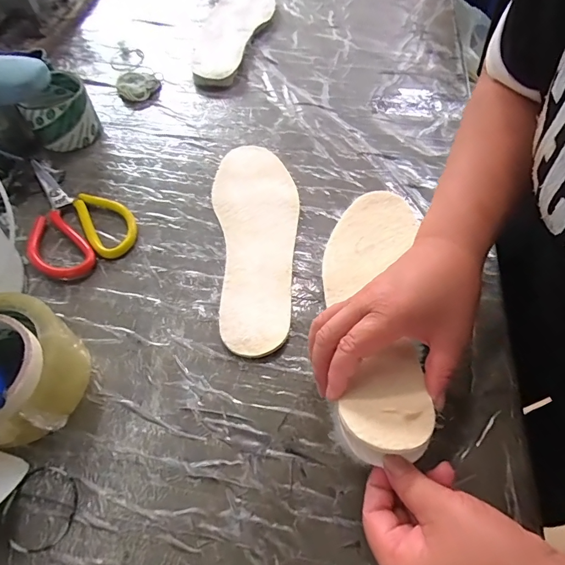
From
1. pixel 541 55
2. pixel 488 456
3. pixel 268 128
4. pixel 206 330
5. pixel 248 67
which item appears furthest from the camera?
pixel 248 67

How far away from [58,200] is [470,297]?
0.427 meters

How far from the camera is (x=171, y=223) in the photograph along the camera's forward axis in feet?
1.459

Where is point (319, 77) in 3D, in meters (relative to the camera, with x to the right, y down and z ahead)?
(0.056, -0.309, 0.605)

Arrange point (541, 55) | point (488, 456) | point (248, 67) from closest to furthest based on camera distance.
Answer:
point (541, 55), point (488, 456), point (248, 67)

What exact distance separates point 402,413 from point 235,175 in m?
0.326

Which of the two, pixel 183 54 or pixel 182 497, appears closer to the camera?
pixel 182 497

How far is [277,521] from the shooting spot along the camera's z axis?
288 mm

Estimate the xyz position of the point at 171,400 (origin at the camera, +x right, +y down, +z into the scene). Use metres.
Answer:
(-0.093, 0.099, 0.336)

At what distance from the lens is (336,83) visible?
0.599 meters

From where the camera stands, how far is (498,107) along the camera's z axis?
335 mm

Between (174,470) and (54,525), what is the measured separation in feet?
0.289

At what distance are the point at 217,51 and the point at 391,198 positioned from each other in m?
0.390

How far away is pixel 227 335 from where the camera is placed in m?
0.360

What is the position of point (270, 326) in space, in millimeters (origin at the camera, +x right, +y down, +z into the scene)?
(-11, 40, 362)

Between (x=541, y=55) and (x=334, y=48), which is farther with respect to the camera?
(x=334, y=48)

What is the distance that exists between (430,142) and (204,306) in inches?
14.04

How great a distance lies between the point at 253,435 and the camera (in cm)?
32.1

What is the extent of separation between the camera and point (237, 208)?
448 mm

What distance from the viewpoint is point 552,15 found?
0.813 ft

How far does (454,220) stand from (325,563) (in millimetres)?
262

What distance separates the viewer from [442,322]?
27.1 centimetres
